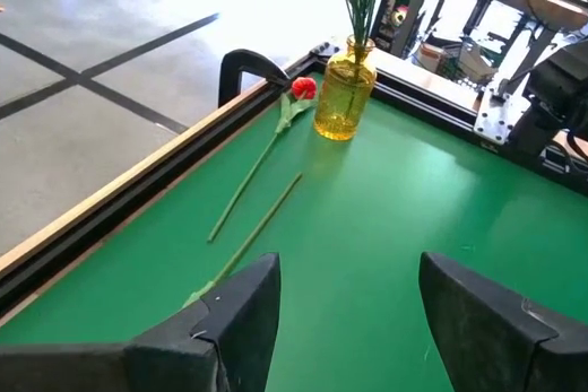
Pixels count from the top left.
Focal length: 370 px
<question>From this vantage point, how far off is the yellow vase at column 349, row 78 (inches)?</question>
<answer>17.8 in</answer>
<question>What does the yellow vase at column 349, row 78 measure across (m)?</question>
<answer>0.061 m</answer>
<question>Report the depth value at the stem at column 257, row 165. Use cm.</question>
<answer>42.9 cm</answer>
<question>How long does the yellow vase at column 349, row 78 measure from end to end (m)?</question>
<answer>0.120 m</answer>
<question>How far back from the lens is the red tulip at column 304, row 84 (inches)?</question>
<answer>20.7 in</answer>
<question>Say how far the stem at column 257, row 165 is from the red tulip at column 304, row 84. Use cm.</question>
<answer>16.8 cm</answer>
